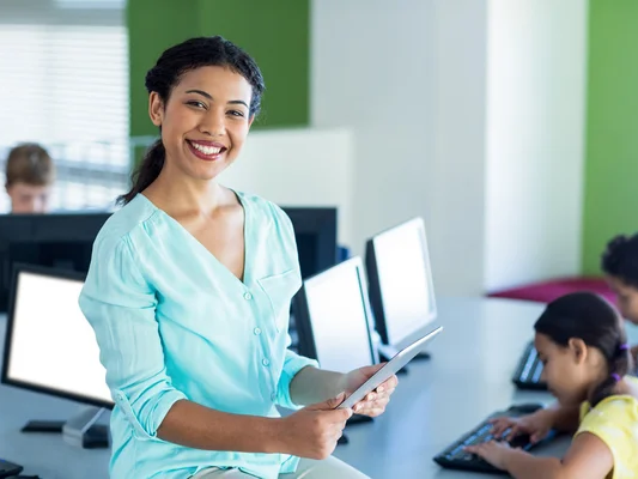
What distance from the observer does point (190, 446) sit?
1722mm

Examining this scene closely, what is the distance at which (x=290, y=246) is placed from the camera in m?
1.97

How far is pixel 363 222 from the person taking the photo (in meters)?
5.92

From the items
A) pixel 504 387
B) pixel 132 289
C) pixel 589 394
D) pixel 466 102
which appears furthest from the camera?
pixel 466 102

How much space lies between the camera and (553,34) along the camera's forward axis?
5575 millimetres

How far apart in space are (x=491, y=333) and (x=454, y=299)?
46cm

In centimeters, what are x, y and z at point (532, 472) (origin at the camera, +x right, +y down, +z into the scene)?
(40, 44, 220)

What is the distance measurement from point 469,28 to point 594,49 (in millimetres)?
776

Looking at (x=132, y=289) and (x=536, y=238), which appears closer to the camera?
(x=132, y=289)

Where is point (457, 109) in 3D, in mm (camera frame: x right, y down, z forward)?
(638, -597, 5406)

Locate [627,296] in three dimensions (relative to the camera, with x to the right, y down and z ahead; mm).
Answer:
(764, 141, 2915)

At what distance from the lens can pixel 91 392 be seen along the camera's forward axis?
2.49 m

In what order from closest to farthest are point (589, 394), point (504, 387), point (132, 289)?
point (132, 289)
point (589, 394)
point (504, 387)

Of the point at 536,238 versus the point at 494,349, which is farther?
the point at 536,238

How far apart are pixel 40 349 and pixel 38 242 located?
22.1 inches

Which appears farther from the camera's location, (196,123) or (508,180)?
(508,180)

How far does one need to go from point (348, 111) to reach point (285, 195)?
0.57 meters

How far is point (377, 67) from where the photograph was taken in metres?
5.70

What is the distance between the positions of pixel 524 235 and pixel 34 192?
2573 millimetres

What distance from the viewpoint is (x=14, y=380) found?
262 cm

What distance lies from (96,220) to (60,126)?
5.35m

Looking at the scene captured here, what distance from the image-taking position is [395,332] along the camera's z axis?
9.71 feet

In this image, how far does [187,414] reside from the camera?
171 centimetres
